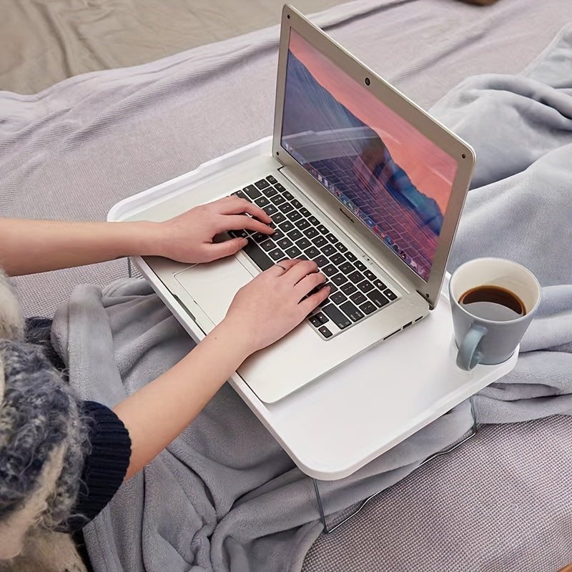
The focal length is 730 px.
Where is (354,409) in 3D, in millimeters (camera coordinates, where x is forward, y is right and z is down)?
(713, 67, 121)

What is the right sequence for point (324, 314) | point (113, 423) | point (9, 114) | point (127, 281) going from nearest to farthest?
point (113, 423) → point (324, 314) → point (127, 281) → point (9, 114)

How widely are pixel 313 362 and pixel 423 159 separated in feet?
0.75

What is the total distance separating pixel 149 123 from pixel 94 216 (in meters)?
0.24

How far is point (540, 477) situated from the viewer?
885 mm

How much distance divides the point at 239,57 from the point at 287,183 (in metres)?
0.62

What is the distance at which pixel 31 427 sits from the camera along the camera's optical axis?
0.57 metres

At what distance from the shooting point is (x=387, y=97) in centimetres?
72

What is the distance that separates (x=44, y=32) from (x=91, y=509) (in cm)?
115

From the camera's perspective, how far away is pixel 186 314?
79cm

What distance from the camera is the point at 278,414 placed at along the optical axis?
706 millimetres

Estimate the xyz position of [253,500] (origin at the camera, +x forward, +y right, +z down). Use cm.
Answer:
(82, -4, 24)

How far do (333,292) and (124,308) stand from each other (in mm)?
276

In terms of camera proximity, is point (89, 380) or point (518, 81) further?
point (518, 81)

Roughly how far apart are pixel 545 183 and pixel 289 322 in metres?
0.44

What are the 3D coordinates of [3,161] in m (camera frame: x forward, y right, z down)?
(1.26, -0.49, -0.22)

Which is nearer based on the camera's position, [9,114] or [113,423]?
[113,423]

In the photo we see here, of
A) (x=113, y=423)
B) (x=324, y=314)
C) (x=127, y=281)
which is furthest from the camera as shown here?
(x=127, y=281)

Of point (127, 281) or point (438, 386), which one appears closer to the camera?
point (438, 386)

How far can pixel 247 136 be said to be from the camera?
133cm

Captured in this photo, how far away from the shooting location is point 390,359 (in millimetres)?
754

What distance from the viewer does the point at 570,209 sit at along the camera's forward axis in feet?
3.13

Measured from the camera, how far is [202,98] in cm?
139
